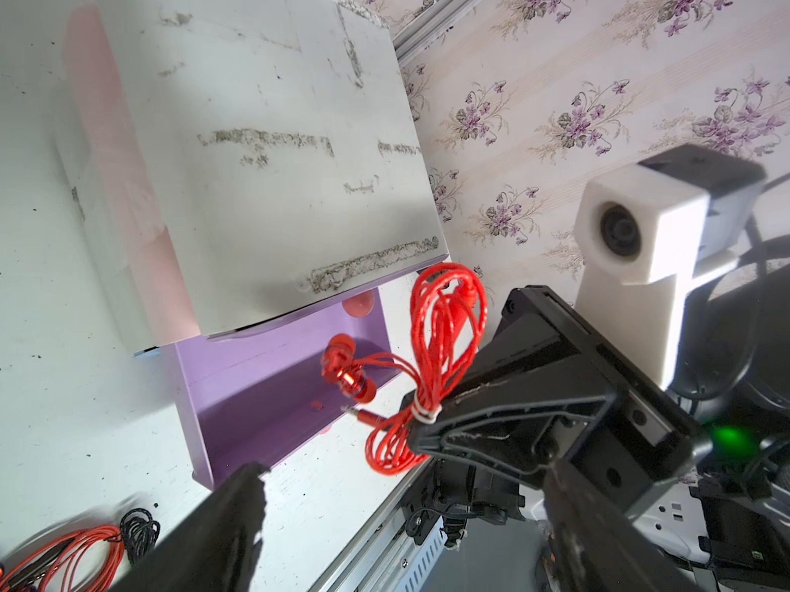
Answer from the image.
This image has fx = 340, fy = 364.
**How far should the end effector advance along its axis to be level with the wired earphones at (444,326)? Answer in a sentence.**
Looking down the gripper's axis, the fingertips are behind the wired earphones at (444,326) by 1.5 inches.

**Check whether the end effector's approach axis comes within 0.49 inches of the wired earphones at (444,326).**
nope

